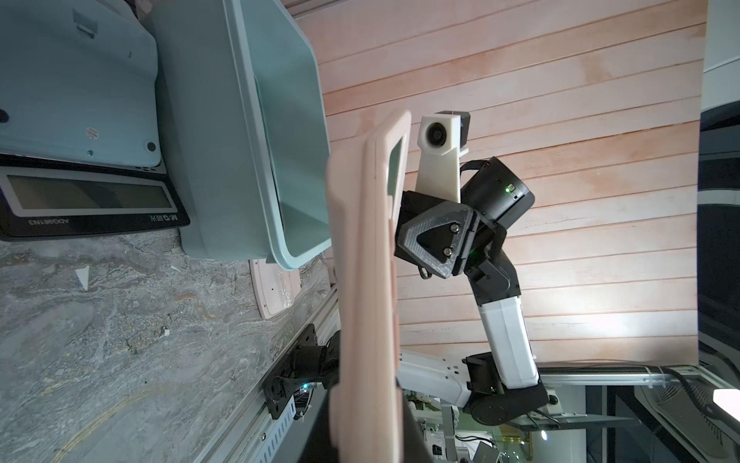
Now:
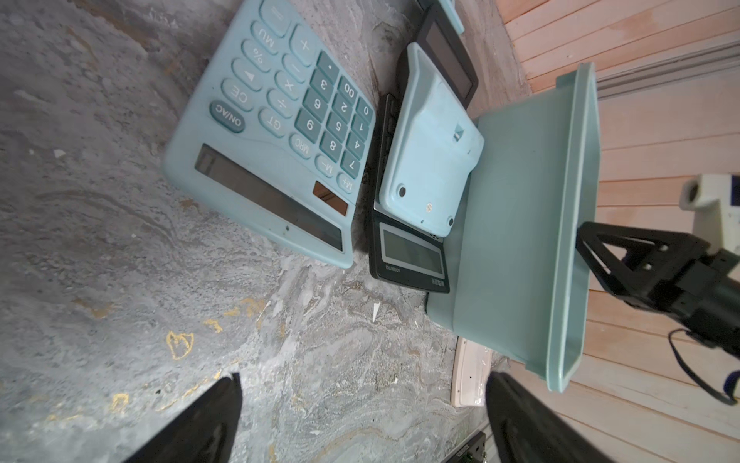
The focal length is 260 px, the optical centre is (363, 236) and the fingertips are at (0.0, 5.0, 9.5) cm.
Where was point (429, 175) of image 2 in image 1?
[62, 91]
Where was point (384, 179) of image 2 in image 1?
out of view
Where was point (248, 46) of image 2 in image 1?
out of view
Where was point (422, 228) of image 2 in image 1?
[101, 161]
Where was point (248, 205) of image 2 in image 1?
out of view
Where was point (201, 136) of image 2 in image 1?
out of view
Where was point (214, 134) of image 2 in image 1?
out of view
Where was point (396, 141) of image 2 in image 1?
out of view
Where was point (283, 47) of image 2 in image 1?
out of view
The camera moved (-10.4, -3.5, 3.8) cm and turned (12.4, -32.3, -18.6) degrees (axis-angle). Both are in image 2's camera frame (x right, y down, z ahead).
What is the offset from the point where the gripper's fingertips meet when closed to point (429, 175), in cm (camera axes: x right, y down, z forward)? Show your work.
In image 1: (62, 91)
Lens distortion: small
Corrected for the turn = (62, 91) rotated by (-12.4, 32.3, 18.6) degrees = (323, 150)
Shift in x = 323 - 429 = -106 px
Pixels from centre = 323 - 363 = -40 px
Depth = (focal length · move right - pixels from centre · move ahead) / shift = (260 · (-10.4) - (-40) · 3.8) / (-106) = (-2704 - (-152)) / (-106) = -2552 / (-106) = 24.1 cm
Right of the camera ≈ 6.2 cm
Down from the camera ≈ -5.3 cm
From the fingertips = (right, down, depth) - fingertips = (6.2, -5.3, 24.1) - (0.0, 5.0, 9.5) = (6.2, -10.3, 14.6) cm
Between the fingers? no
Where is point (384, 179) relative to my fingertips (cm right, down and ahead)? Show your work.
In image 1: out of view, so can't triangulate
Depth ≈ 21.0 cm
Right of the camera ≈ 1.7 cm
Down from the camera ≈ -4.3 cm
From the fingertips = (right, down, depth) - fingertips = (1.7, -4.3, 21.0) - (0.0, 5.0, 9.5) = (1.7, -9.3, 11.5) cm
Between the fingers? no
